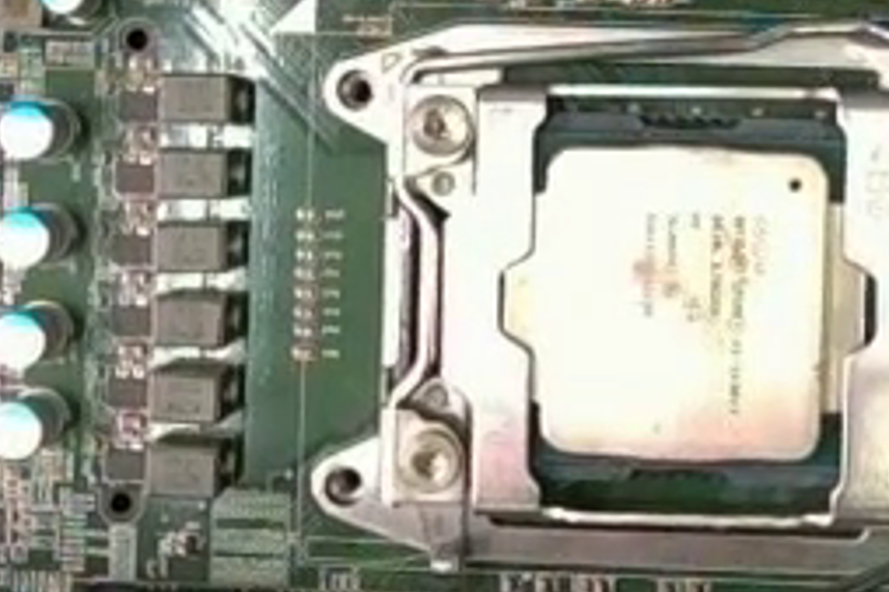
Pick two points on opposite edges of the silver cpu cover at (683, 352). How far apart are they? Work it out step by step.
Actual span ≈ 7.5 cm
Edges: (679, 566), (689, 34)
Apparent span = √((689 - 679)² + (566 - 34)²) = 532 px
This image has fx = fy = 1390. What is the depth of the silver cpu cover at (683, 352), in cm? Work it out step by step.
Distance = focal length × actual span / apparent span = 1390 × 7.5 / 532 = 19.6 cm
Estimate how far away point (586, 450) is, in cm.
18.9
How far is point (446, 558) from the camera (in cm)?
19.2
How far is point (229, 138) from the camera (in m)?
0.197
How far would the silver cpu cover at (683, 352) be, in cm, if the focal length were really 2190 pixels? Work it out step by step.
Distance = focal length × actual span / apparent span = 2190 × 7.5 / 532 = 30.9 cm
